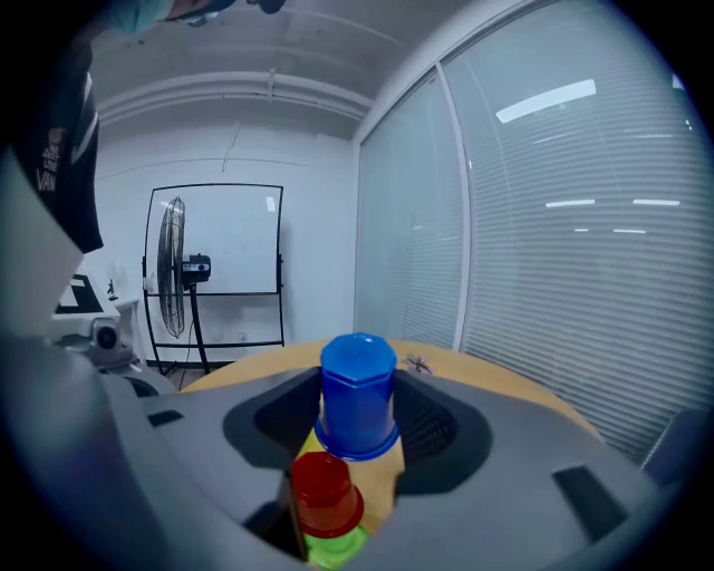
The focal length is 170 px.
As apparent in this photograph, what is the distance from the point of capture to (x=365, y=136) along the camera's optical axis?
133.5 cm

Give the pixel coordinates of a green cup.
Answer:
[336,545]

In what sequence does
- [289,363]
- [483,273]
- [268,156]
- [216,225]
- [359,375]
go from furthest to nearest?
[268,156], [216,225], [483,273], [289,363], [359,375]

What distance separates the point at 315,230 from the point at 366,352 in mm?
1602

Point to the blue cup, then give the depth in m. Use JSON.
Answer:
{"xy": [358, 394], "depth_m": 0.093}

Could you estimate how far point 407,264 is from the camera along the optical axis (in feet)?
3.11

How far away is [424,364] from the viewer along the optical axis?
38.5 cm

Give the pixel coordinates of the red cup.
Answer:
[325, 491]

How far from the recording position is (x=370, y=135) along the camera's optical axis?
1280 mm

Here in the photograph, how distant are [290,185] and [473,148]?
1556 millimetres

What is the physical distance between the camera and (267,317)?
143.1 cm

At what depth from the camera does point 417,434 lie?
75 mm

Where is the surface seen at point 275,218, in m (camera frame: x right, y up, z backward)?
(-0.683, 0.542, -1.214)

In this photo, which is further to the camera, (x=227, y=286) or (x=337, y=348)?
(x=227, y=286)

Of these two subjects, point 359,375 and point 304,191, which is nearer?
point 359,375

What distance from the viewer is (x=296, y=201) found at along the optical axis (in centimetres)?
148.0

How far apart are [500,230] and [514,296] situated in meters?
0.24

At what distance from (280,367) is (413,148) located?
50.47 inches

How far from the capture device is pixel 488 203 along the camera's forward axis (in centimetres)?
52.1

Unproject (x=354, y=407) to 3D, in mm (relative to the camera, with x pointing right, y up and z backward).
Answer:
(-4, -78, -94)
